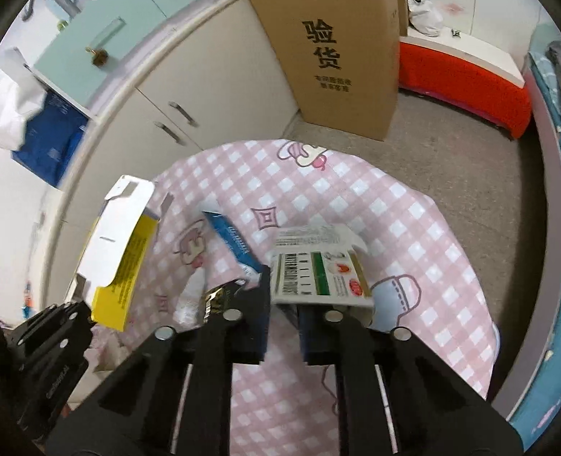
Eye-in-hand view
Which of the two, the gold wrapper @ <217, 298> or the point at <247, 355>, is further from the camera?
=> The gold wrapper @ <217, 298>
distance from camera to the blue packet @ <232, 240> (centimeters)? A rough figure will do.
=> Around 20cm
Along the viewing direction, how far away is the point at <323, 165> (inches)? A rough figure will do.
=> Around 8in
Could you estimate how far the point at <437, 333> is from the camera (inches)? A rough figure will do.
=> Around 5in
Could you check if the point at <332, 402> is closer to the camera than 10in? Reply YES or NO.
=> YES
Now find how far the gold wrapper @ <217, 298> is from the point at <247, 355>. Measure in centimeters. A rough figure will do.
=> Around 12cm
